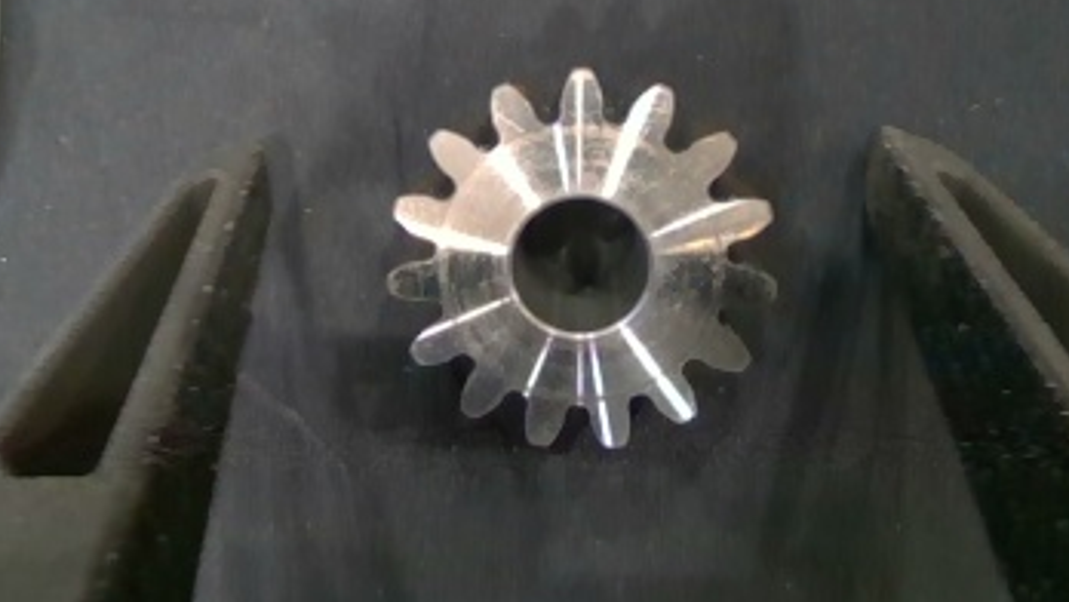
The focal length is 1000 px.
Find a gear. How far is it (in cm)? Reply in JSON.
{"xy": [579, 274], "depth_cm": 11.5}
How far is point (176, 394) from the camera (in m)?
0.084
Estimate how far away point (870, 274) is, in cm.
13.0
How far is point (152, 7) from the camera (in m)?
0.133
